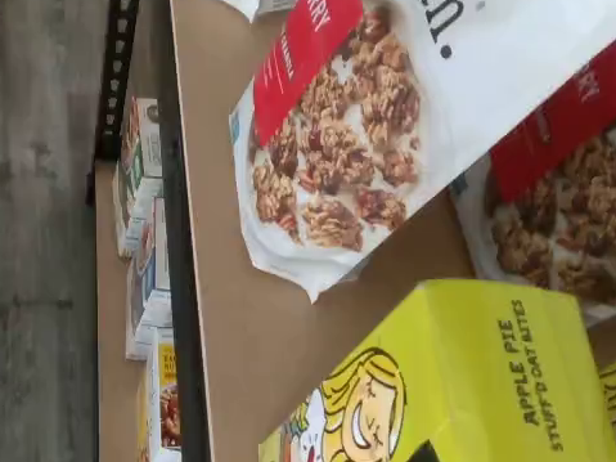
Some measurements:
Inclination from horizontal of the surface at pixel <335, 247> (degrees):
86°
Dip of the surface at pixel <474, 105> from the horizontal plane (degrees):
87°
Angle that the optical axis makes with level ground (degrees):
53°
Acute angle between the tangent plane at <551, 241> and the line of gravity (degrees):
10°
